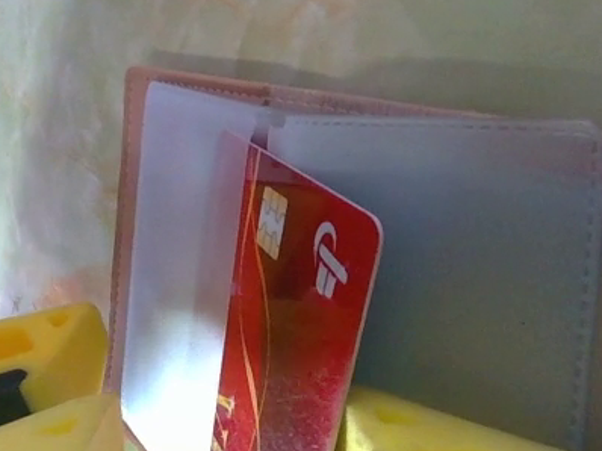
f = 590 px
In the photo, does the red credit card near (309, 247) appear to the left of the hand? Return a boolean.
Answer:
false
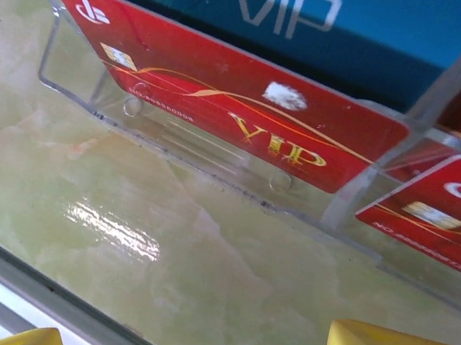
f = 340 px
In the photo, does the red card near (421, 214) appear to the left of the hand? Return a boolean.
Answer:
false
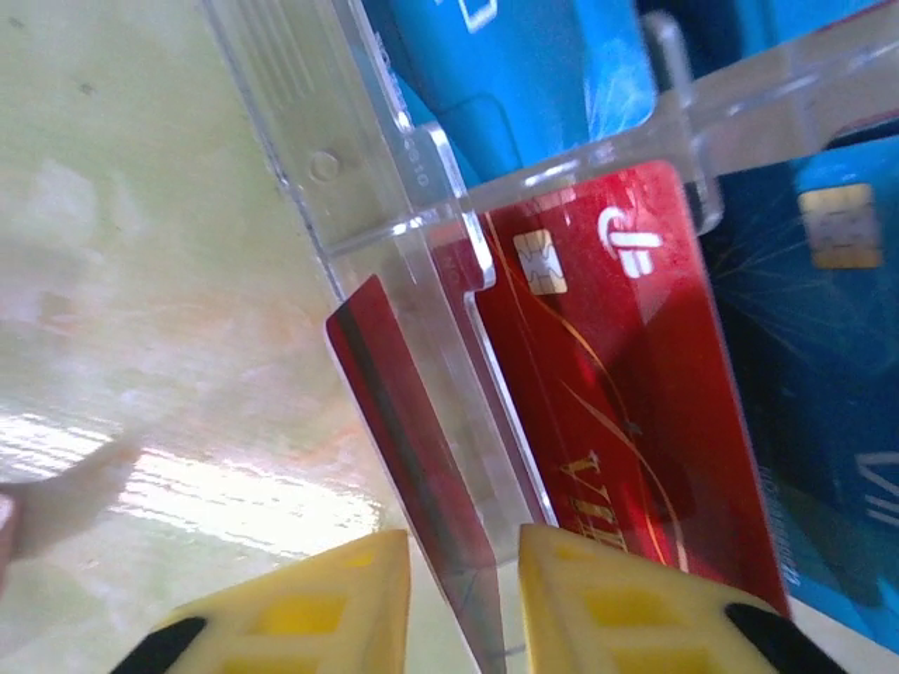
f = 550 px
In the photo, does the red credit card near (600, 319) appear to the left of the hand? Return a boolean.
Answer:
false
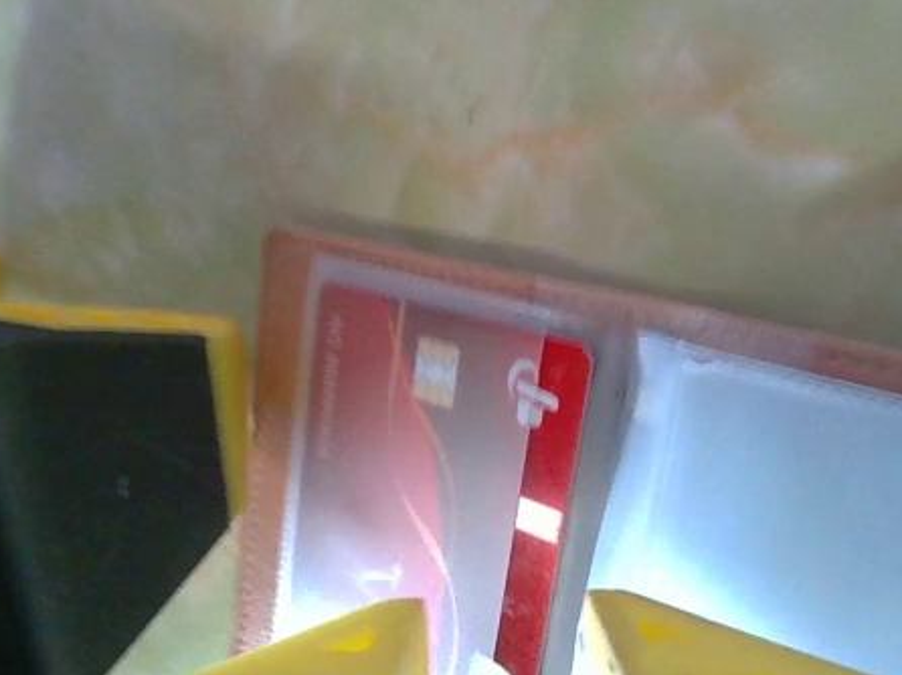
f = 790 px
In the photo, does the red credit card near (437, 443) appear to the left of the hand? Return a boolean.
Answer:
true
